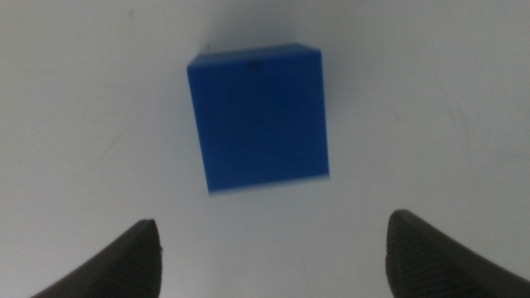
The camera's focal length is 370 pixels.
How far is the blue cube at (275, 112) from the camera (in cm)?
13.4
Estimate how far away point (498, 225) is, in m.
0.224
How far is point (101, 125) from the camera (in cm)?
18.7
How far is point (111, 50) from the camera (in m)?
0.177
